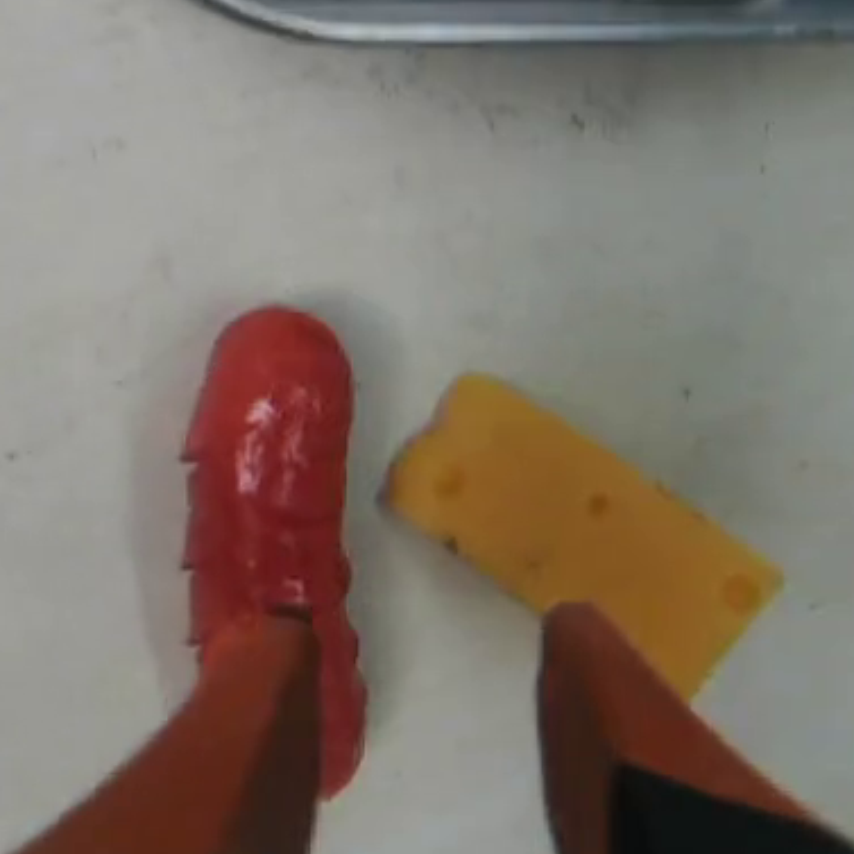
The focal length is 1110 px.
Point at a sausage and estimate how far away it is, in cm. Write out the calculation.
Location: (275, 472)
Opposite edges: (184, 555), (342, 550)
Size in the image = √((342 - 184)² + (555 - 550)²) = 158 px
Actual size ≈ 2.7 cm
Distance = focal length × actual size / size in the image = 1110 × 2.7 / 158 = 19.0 cm
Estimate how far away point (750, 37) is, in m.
0.174
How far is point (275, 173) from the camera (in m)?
0.198
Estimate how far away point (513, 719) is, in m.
0.245
